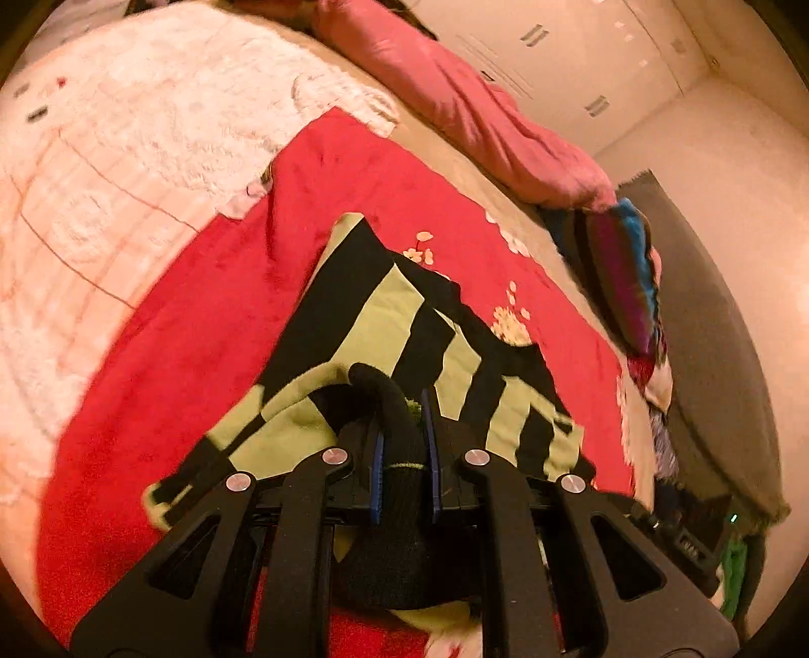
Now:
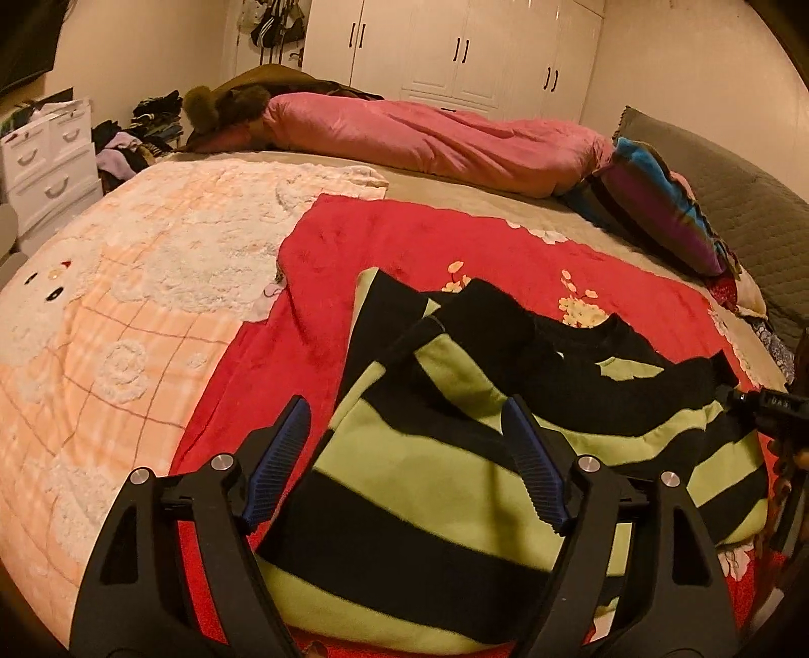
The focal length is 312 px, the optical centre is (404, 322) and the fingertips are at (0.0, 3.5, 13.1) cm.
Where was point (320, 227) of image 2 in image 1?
[322, 143]
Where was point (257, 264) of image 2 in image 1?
[249, 154]
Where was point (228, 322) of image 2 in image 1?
[202, 206]
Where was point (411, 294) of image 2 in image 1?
[379, 250]
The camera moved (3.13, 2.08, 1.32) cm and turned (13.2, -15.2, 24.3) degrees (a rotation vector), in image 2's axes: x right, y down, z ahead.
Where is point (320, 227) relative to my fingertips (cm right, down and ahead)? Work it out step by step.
In image 1: (322, 143)
Lens distortion: too large to triangulate
Depth: about 32.0 cm
Right of the camera: about -9.1 cm
Down from the camera: about -10.4 cm
Offset = (right, down, depth) - fingertips = (-9.1, -10.4, 32.0) - (0.0, 3.5, 13.1) = (-9.1, -13.9, 18.9) cm
Would the fingertips close on that exact spot? no
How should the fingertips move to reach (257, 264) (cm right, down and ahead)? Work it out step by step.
In image 1: (249, 154)
Lens distortion: too large to triangulate
Depth: about 30.0 cm
Right of the camera: about -15.5 cm
Down from the camera: about -6.1 cm
Offset = (right, down, depth) - fingertips = (-15.5, -6.1, 30.0) - (0.0, 3.5, 13.1) = (-15.5, -9.6, 16.9) cm
Would the fingertips close on that exact spot? no
